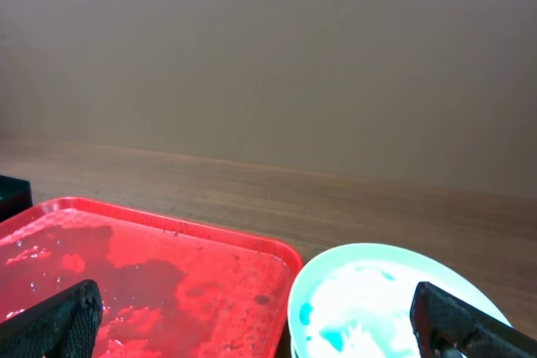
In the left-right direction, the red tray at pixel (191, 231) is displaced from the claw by 8.9 cm to the left.
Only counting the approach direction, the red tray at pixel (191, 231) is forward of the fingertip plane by 29.0 cm.
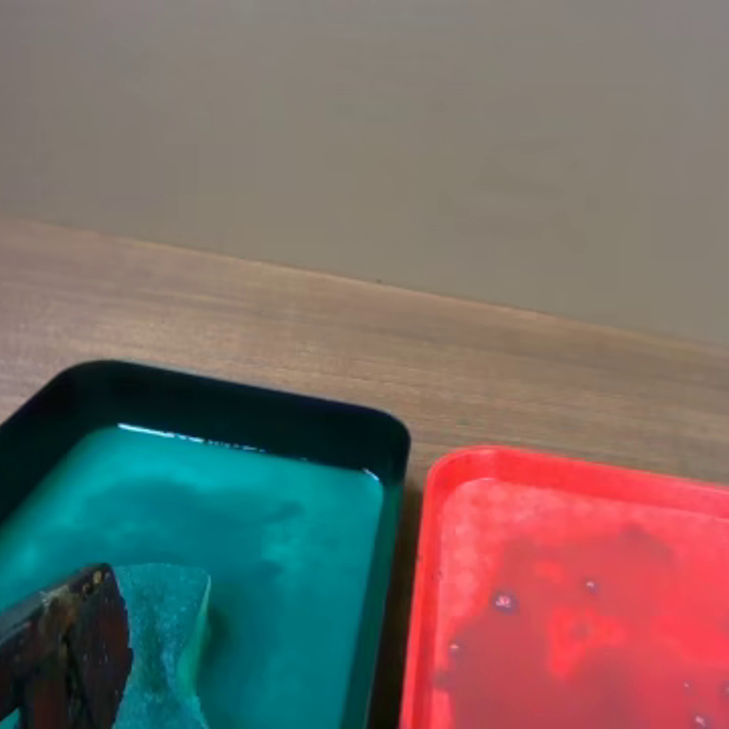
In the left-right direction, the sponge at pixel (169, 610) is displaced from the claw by 11.4 cm to the left.
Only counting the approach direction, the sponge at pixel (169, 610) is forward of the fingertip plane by 12.0 cm.
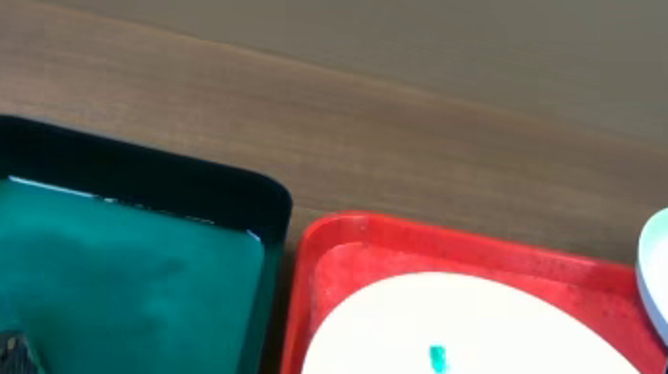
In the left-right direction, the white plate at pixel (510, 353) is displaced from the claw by 8.5 cm to the right.
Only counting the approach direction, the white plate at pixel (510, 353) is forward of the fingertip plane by 18.3 cm.
